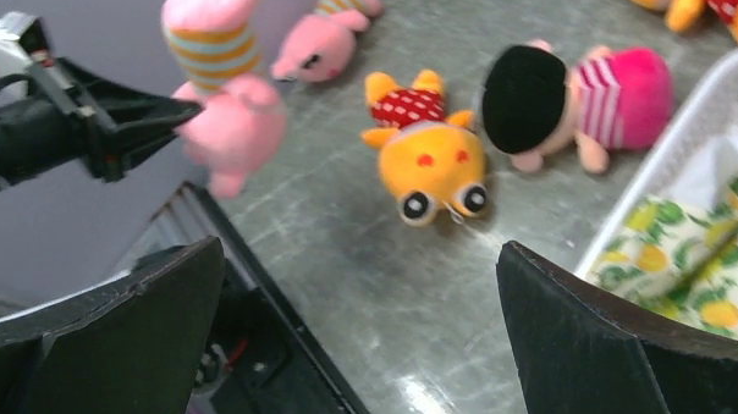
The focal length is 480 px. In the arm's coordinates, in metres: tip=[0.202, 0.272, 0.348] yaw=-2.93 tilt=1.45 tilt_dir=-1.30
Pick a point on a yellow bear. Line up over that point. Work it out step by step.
Yellow bear: pixel (433, 175)
Where the gripper would land: (568, 401)
Gap right in the picture ≈ -0.075 m
Gap up in the picture ≈ 0.207 m
Picture right, in the arm's axes = (cos(yaw), sin(yaw)) = (cos(-2.93), sin(-2.93)) = (-0.978, -0.210)
Picture up, in the arm's axes = (-sin(yaw), cos(yaw)) = (0.210, -0.978)
Move = gap right * picture right + gap up * picture up = -0.075 * (-0.978, -0.210) + 0.207 * (0.210, -0.978) = (0.117, -0.187) m
Goal = tip + move = (0.202, 0.272) + (0.117, -0.187) = (0.319, 0.085) m
Length of the move = sqrt(0.117^2 + (-0.187)^2) = 0.221 m
Lined up to begin with (within 0.02 m)? 0.221 >= 0.02, so no
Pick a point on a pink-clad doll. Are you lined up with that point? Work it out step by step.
Pink-clad doll: pixel (573, 101)
Where the gripper would land: (568, 401)
Gap right in the picture ≈ 0.068 m
Gap up in the picture ≈ 0.247 m
Picture right, in the arm's axes = (cos(yaw), sin(yaw)) = (cos(-2.93), sin(-2.93)) = (-0.978, -0.210)
Picture up, in the arm's axes = (-sin(yaw), cos(yaw)) = (0.210, -0.978)
Move = gap right * picture right + gap up * picture up = 0.068 * (-0.978, -0.210) + 0.247 * (0.210, -0.978) = (-0.015, -0.256) m
Goal = tip + move = (0.202, 0.272) + (-0.015, -0.256) = (0.187, 0.016) m
Length of the move = sqrt((-0.015)^2 + (-0.256)^2) = 0.256 m
Lined up (within 0.02 m)? 0.256 >= 0.02, so no
